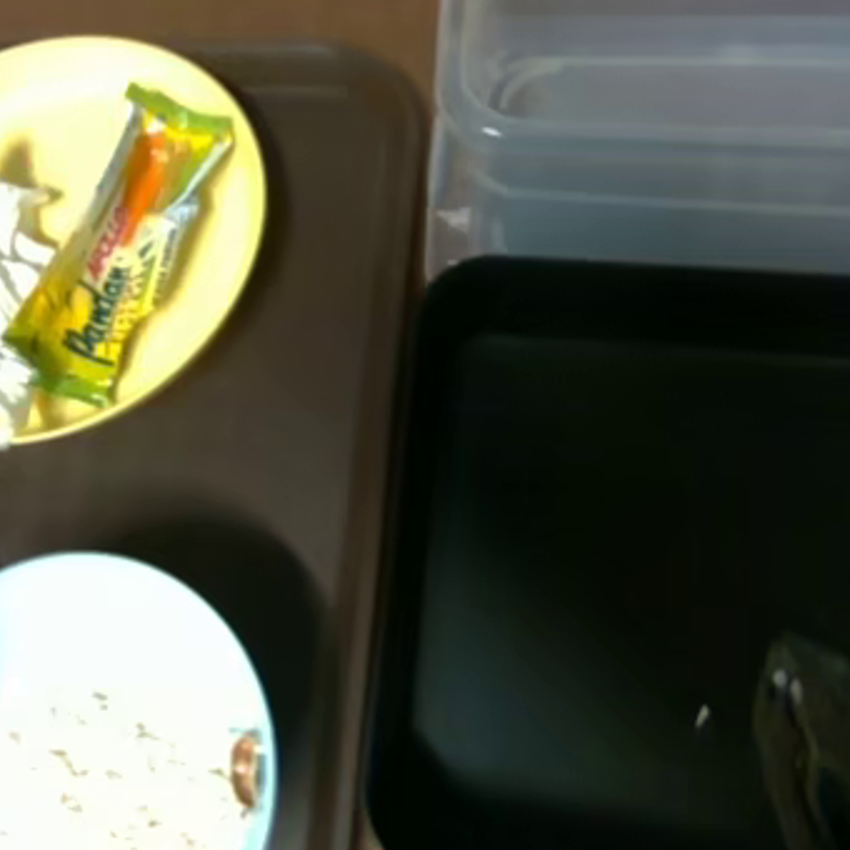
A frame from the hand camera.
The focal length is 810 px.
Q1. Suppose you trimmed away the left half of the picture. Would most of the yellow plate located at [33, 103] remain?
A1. no

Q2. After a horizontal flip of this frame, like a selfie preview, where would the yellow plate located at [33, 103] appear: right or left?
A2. right

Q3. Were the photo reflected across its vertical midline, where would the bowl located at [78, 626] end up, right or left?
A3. right

